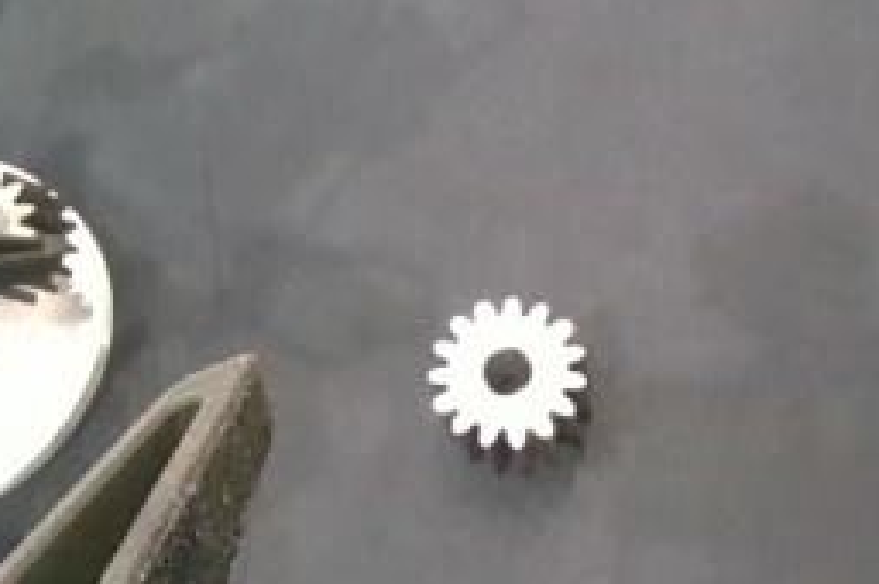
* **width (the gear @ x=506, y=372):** 4.4cm
